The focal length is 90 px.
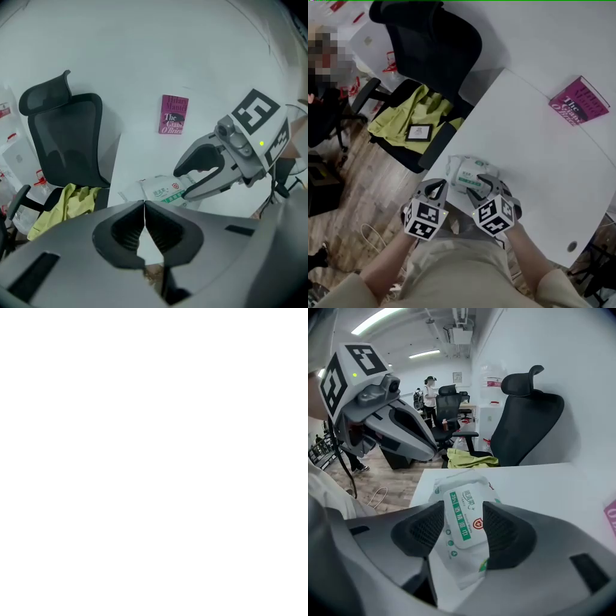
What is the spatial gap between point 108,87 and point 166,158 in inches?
19.78

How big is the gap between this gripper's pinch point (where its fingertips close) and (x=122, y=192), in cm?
11.5

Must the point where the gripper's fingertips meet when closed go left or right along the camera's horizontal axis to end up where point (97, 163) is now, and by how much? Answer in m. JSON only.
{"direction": "left", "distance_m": 0.302}

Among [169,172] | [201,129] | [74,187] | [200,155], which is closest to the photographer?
[200,155]

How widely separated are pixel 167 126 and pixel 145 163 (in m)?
0.357

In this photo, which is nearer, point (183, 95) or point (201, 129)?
point (183, 95)

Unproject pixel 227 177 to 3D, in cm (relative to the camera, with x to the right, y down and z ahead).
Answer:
(10.5, 3.3, 11.0)

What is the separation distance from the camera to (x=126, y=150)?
0.402 metres

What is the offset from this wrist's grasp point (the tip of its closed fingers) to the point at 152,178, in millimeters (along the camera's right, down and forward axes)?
(1, 12, 126)

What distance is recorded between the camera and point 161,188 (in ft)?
0.673

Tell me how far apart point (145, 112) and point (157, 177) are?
0.448 meters

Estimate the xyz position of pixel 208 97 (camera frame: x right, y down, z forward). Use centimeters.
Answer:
(39.8, -40.5, 55.9)

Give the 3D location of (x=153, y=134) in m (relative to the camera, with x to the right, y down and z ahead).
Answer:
(-0.001, -0.130, 0.594)

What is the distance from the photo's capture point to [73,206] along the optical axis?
374 mm

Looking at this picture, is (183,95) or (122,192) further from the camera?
(183,95)

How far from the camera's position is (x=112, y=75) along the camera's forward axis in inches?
14.83

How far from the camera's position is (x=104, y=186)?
53.6 centimetres

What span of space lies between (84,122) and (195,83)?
0.711 meters

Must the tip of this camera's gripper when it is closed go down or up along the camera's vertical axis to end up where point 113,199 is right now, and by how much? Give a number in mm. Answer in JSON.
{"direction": "down", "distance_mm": 66}

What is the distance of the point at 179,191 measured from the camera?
0.687 ft

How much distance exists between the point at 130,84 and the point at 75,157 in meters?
0.529

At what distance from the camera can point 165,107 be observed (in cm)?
53.1

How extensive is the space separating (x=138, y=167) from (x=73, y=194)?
0.551 meters

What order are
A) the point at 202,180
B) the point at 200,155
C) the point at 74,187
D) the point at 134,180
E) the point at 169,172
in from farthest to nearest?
the point at 74,187 > the point at 169,172 > the point at 134,180 > the point at 200,155 > the point at 202,180

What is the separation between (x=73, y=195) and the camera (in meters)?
0.443

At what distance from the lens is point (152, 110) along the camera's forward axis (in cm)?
54.2

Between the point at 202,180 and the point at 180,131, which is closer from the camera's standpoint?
the point at 202,180
